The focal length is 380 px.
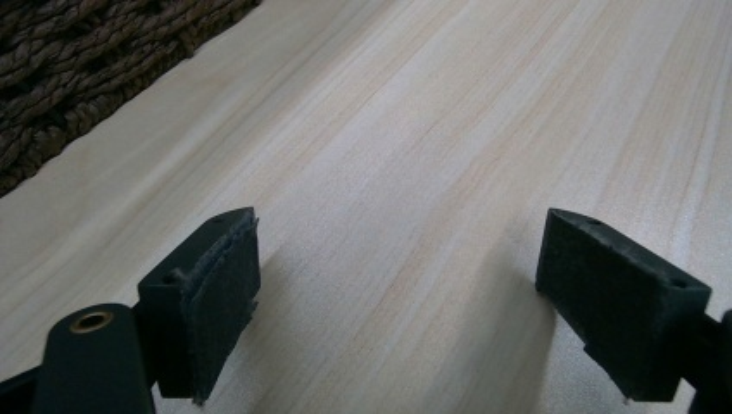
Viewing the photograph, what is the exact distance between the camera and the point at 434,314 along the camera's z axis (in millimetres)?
103

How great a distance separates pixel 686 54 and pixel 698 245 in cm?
8.9

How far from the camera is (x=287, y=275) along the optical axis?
108mm

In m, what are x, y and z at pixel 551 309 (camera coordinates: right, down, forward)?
(0.051, 0.028, 0.103)

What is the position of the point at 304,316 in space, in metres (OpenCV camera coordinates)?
(-0.017, 0.030, 0.103)

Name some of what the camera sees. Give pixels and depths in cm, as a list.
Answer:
- basket (78,59): 11.6 cm

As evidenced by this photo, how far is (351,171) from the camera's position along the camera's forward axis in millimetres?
124

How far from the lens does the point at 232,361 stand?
97 millimetres

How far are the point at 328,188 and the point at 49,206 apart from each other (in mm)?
87

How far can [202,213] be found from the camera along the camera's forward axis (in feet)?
0.382

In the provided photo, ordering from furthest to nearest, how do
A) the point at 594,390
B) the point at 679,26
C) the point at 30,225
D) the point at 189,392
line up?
1. the point at 679,26
2. the point at 30,225
3. the point at 594,390
4. the point at 189,392

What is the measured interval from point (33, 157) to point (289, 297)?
9.5 cm

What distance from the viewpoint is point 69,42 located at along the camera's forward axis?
112mm

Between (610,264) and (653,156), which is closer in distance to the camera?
(610,264)

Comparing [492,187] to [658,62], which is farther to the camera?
[658,62]

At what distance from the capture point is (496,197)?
12.0 centimetres

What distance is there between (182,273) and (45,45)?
9.6 centimetres

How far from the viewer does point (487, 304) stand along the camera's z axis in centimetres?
10.4
